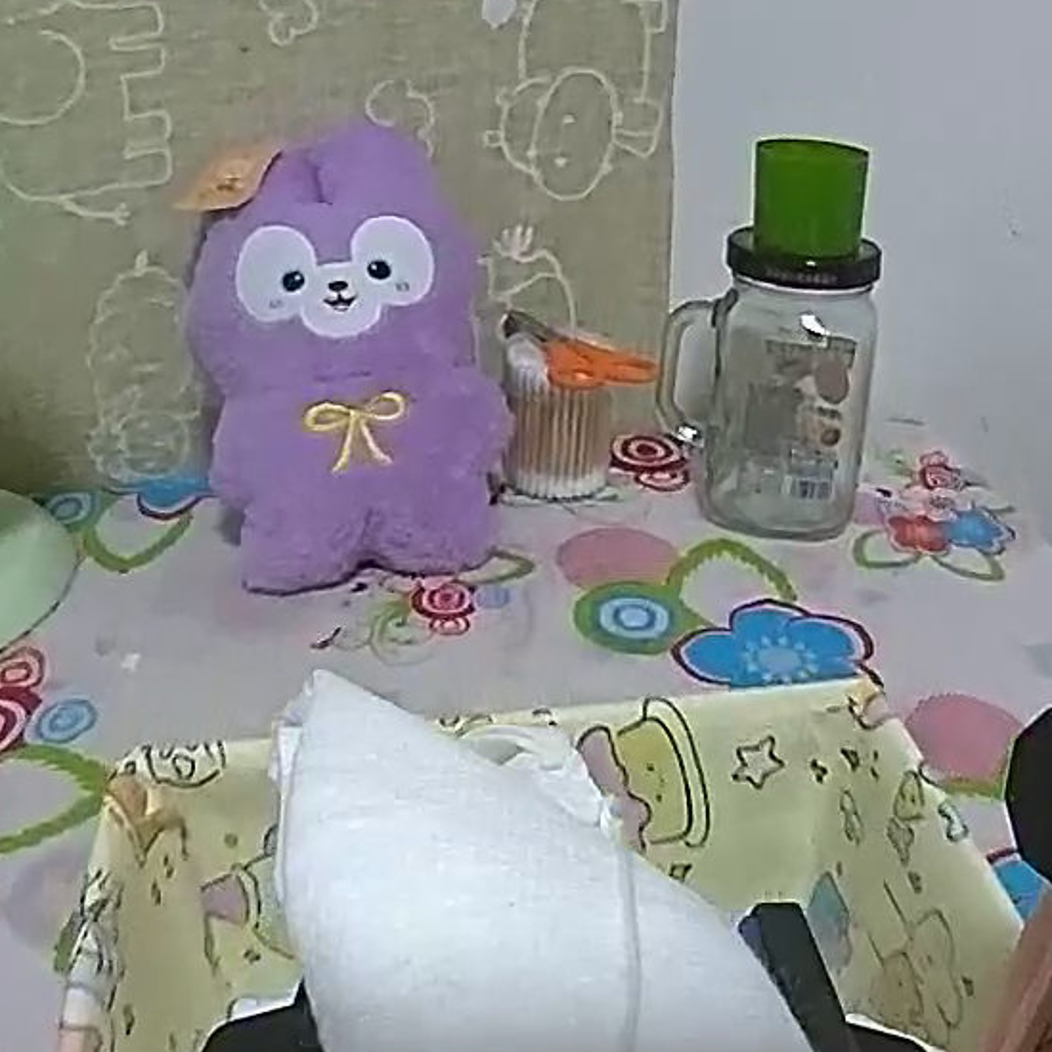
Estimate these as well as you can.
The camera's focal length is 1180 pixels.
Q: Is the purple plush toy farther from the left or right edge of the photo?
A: right
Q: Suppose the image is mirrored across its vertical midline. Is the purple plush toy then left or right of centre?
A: right
